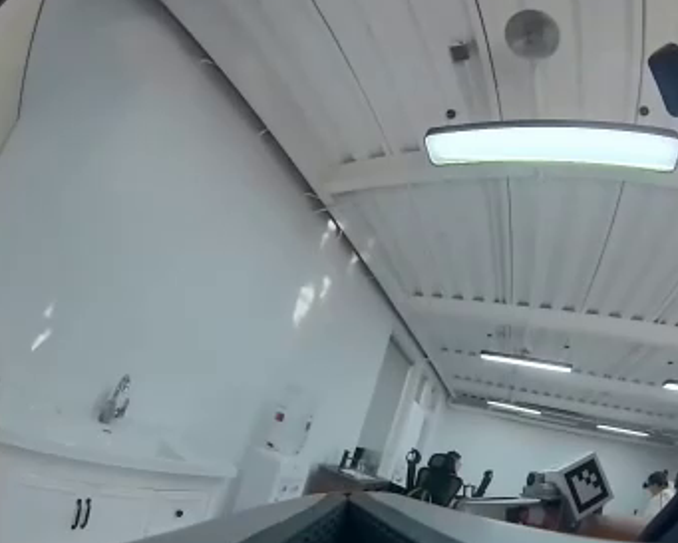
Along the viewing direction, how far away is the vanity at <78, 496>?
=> 65.0 cm
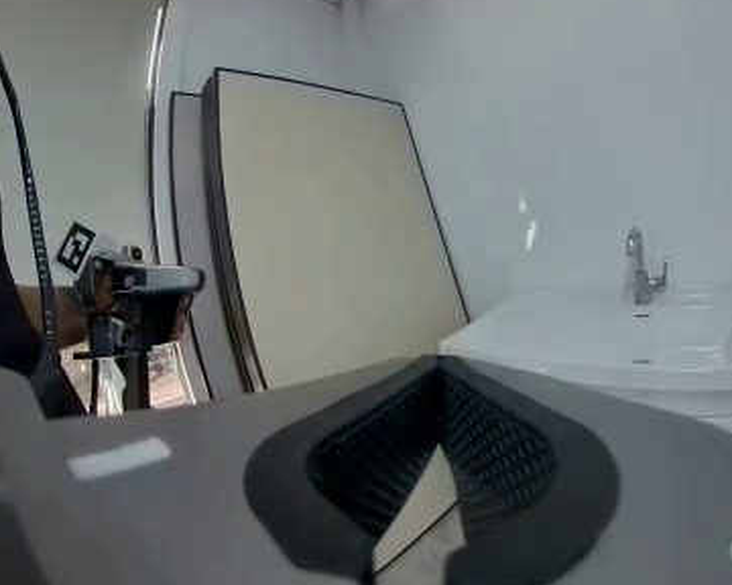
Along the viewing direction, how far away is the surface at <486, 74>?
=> 98.2 cm
